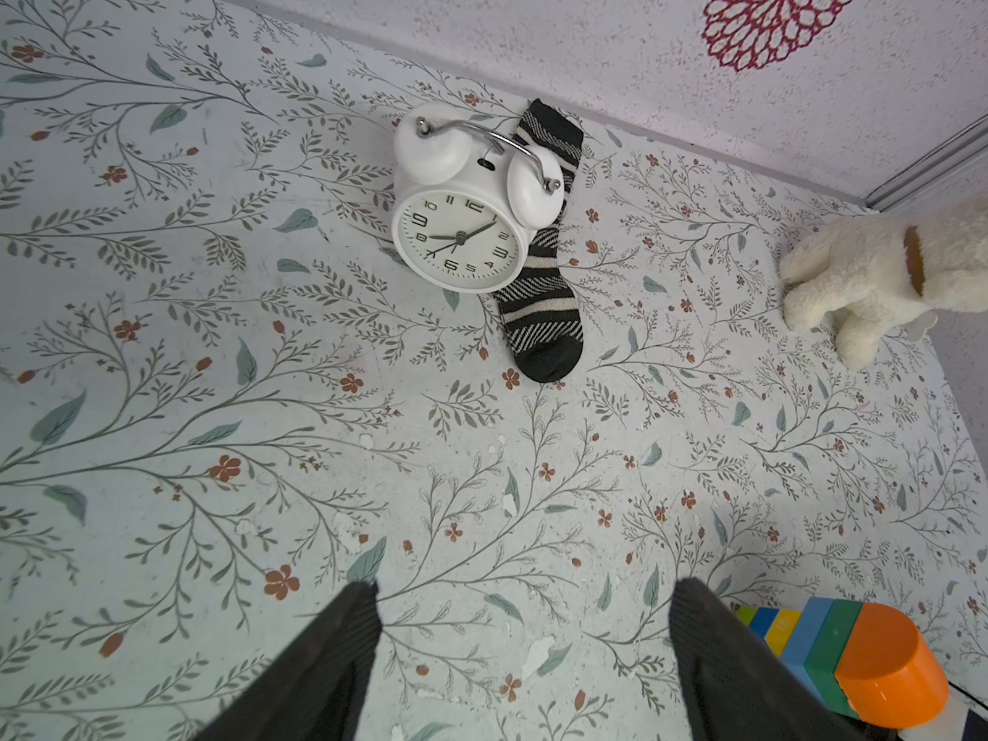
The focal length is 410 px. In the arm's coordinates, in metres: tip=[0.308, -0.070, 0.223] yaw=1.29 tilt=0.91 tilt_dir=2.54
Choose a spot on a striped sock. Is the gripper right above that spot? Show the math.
Striped sock: pixel (536, 302)
Where the gripper would land: (417, 563)
Error right in the picture ≈ 0.084 m
Error up in the picture ≈ 0.201 m
Picture right, in the arm's axes = (cos(yaw), sin(yaw)) = (cos(1.29), sin(1.29)) = (0.277, 0.961)
Picture up, in the arm's axes = (-sin(yaw), cos(yaw)) = (-0.961, 0.277)
Move = error right × picture right + error up × picture up = 0.084 × (0.277, 0.961) + 0.201 × (-0.961, 0.277) = (-0.170, 0.136) m
Goal = tip + move = (0.308, -0.070) + (-0.170, 0.136) = (0.138, 0.066) m
Distance to move = √((-0.170)² + 0.136²) = 0.218 m
Lined up (within 0.02 m)? 0.218 ≥ 0.02, so no
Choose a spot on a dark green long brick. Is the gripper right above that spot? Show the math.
Dark green long brick: pixel (845, 611)
Where the gripper would land: (417, 563)
Error right in the picture ≈ 0.294 m
Error up in the picture ≈ -0.034 m
Picture right, in the arm's axes = (cos(yaw), sin(yaw)) = (cos(1.29), sin(1.29)) = (0.277, 0.961)
Picture up, in the arm's axes = (-sin(yaw), cos(yaw)) = (-0.961, 0.277)
Move = error right × picture right + error up × picture up = 0.294 × (0.277, 0.961) + (-0.034) × (-0.961, 0.277) = (0.114, 0.273) m
Goal = tip + move = (0.308, -0.070) + (0.114, 0.273) = (0.422, 0.203) m
Distance to move = √(0.114² + 0.273²) = 0.296 m
Lined up (within 0.02 m)? 0.296 ≥ 0.02, so no
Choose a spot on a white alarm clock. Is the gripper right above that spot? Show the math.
White alarm clock: pixel (479, 189)
Where the gripper would land: (417, 563)
Error right in the picture ≈ 0.005 m
Error up in the picture ≈ 0.211 m
Picture right, in the arm's axes = (cos(yaw), sin(yaw)) = (cos(1.29), sin(1.29)) = (0.277, 0.961)
Picture up, in the arm's axes = (-sin(yaw), cos(yaw)) = (-0.961, 0.277)
Move = error right × picture right + error up × picture up = 0.005 × (0.277, 0.961) + 0.211 × (-0.961, 0.277) = (-0.201, 0.063) m
Goal = tip + move = (0.308, -0.070) + (-0.201, 0.063) = (0.107, -0.007) m
Distance to move = √((-0.201)² + 0.063²) = 0.211 m
Lined up (within 0.02 m)? 0.211 ≥ 0.02, so no
